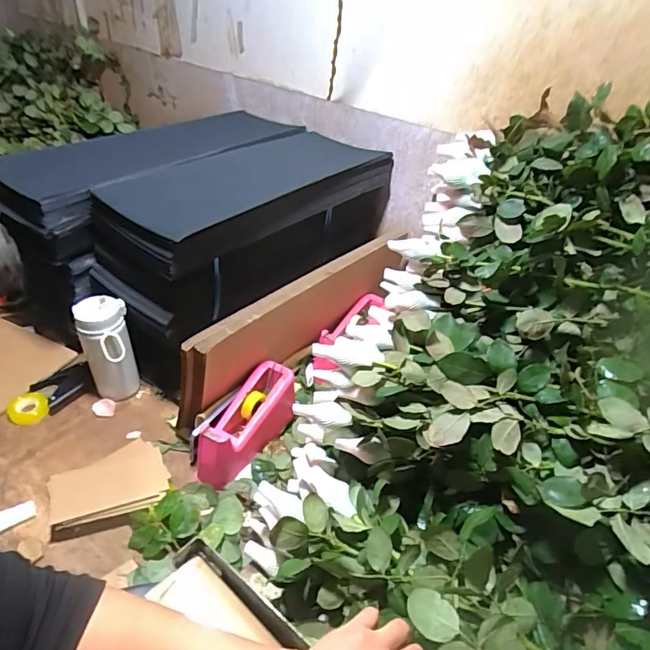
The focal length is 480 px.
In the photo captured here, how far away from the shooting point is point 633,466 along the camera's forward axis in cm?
52.3

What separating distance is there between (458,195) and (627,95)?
0.29m

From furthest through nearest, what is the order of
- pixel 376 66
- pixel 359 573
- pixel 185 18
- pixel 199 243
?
pixel 185 18, pixel 376 66, pixel 199 243, pixel 359 573

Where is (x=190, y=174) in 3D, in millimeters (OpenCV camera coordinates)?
(-227, -253, 807)

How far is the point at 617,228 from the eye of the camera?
62.8 centimetres

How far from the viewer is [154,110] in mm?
1505

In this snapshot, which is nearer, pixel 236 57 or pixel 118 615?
pixel 118 615

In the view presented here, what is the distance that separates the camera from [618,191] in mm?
650

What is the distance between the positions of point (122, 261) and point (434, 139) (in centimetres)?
62.9

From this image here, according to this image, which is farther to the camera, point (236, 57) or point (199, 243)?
point (236, 57)

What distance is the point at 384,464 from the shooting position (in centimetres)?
63.4

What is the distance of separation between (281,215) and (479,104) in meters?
0.42

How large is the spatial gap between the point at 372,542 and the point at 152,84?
4.780 ft

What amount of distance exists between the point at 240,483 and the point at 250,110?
37.56 inches

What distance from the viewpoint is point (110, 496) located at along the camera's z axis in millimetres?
685

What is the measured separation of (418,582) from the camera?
0.49m

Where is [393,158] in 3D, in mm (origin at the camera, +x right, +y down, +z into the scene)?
(143, -348, 1002)

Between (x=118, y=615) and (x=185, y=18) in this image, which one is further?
(x=185, y=18)

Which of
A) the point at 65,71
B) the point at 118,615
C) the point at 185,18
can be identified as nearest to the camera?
the point at 118,615

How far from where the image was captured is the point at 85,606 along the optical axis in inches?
13.14

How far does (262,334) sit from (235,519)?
10.95 inches

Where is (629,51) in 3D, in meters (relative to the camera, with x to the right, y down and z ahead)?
(0.445, -0.400, 0.698)

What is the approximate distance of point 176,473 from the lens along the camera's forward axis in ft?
2.51
